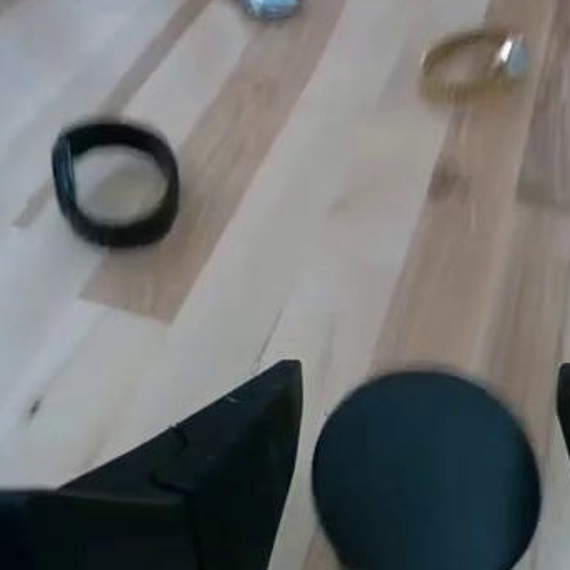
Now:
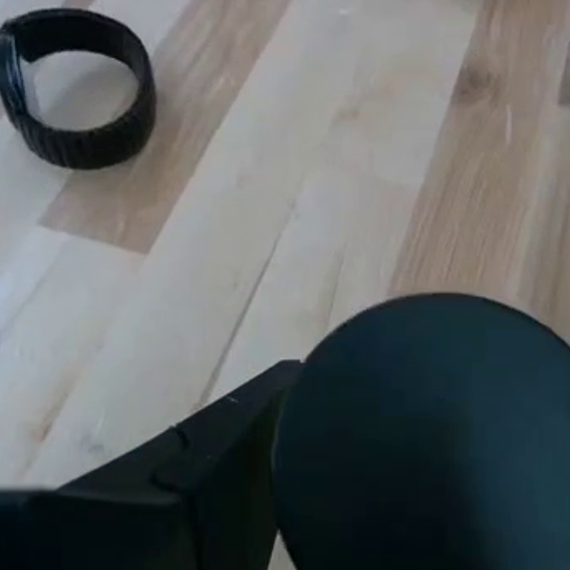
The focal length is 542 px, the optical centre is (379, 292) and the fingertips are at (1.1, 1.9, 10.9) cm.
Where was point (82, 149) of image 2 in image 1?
[118, 233]
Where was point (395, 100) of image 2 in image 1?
[378, 196]
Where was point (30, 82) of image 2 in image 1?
[78, 178]
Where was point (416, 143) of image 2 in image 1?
[397, 233]
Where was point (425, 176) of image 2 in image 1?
[403, 261]
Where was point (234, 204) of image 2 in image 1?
[244, 282]
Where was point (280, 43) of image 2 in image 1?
[283, 146]
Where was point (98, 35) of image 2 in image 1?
[132, 140]
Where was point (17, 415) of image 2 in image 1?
[59, 461]
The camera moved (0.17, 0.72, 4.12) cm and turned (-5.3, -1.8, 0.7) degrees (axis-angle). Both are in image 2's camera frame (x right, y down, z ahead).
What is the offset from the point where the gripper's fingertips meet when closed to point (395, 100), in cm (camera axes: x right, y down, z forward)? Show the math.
In image 1: (378, 196)
Lens distortion: small
Corrected for the turn = (378, 196) rotated by (5.3, 1.8, -0.7) degrees = (394, 143)
Parallax in y = 143 - 100 = 43 px
Pixels from centre = 143 - 292 = -149 px
Depth = (focal length · move down - pixels from centre · move ahead) / parallax = (542 · 0.72 - (-149) · 4.12) / 43 = (390.24 - (-613.88)) / 43 = 1004.12 / 43 = 23.4 cm
Right of the camera = (x - centre x) · depth / focal length = (395 - 379) · 23.4 / 542 = 0.7 cm
Down from the camera = (y - centre y) · depth / focal length = (100 - 292) · 23.4 / 542 = -8.3 cm
Offset = (right, down, depth) - fingertips = (0.7, -8.3, 23.4) - (1.1, 1.9, 10.9) = (-0.4, -10.2, 12.5) cm
If I closed now, would that point be between the fingertips? no
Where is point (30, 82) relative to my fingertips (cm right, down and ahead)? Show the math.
In image 1: (78, 178)
Lens distortion: small
Corrected for the turn = (78, 178) rotated by (5.3, 1.8, -0.7) degrees = (91, 131)
Parallax in x = 91 - 30 = 61 px
Pixels from centre = 91 - 379 = -288 px
Depth = (focal length · move right - pixels from centre · move ahead) / parallax = (542 · 0.17 - (-288) · 4.12) / 61 = (92.14 - (-1186.56)) / 61 = 1278.7 / 61 = 21.0 cm
Right of the camera ≈ -13.7 cm
Down from the camera ≈ -8.2 cm
Offset = (right, down, depth) - fingertips = (-13.7, -8.2, 21.0) - (1.1, 1.9, 10.9) = (-14.8, -10.1, 10.1) cm
If I closed now, would that point be between the fingertips? no
